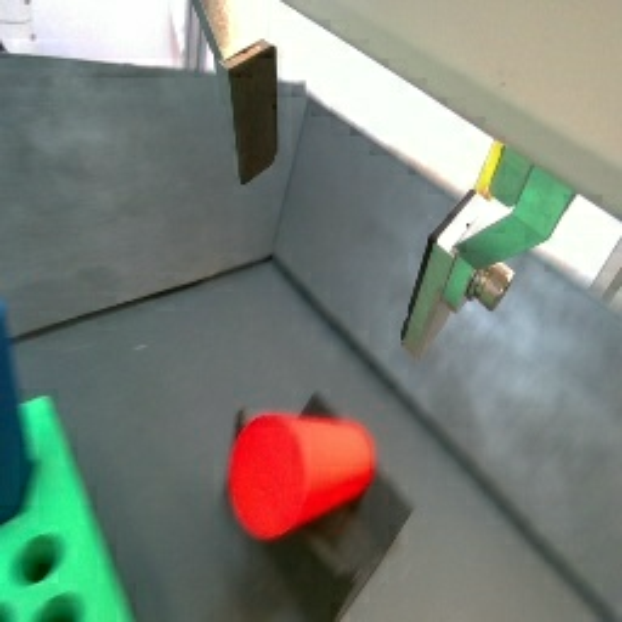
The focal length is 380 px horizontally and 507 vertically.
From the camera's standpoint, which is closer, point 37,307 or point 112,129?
point 37,307

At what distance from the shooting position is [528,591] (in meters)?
0.341

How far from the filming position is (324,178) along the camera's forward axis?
57.4 centimetres

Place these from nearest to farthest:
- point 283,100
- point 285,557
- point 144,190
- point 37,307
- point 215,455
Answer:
point 285,557 → point 215,455 → point 37,307 → point 144,190 → point 283,100

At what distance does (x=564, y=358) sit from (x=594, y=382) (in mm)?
31

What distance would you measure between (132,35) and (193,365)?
2.573ft

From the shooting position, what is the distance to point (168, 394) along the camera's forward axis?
375mm

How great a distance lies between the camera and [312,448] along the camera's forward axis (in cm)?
21.9

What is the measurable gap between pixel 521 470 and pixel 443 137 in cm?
37.9

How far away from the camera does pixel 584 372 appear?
399mm

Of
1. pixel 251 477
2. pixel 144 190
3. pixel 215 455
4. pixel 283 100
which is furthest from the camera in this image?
pixel 283 100

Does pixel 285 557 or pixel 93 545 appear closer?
pixel 93 545

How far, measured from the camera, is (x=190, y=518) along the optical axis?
0.999ft

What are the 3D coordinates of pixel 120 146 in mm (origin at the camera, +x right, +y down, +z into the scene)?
(-211, -144, 434)

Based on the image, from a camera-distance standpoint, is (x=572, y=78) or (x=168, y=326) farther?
(x=168, y=326)

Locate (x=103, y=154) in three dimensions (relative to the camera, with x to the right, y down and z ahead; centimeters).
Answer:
(-22.4, -13.4, 42.2)

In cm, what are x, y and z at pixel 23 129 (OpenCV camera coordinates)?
(-27.9, -13.7, 37.4)

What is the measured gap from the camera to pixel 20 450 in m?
0.223

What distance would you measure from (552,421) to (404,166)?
30.4 cm

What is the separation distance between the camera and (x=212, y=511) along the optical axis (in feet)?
1.028

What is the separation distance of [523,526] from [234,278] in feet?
1.316

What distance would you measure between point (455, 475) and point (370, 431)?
0.097 meters

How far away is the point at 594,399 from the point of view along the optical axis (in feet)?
1.281
